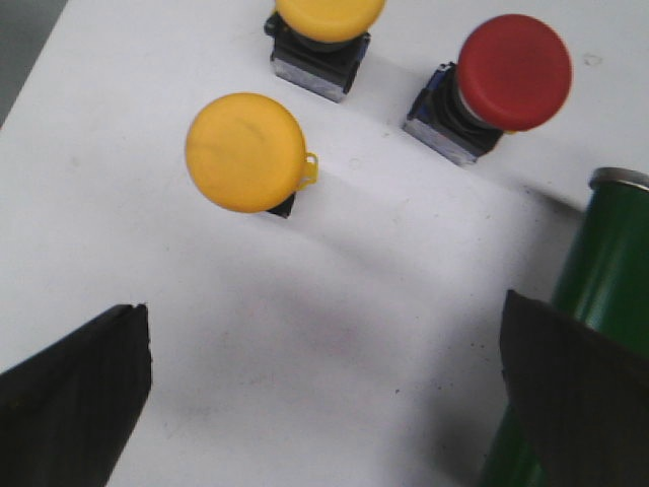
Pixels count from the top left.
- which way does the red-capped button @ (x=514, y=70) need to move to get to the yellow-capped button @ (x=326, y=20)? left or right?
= left
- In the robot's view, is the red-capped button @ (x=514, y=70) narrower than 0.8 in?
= no
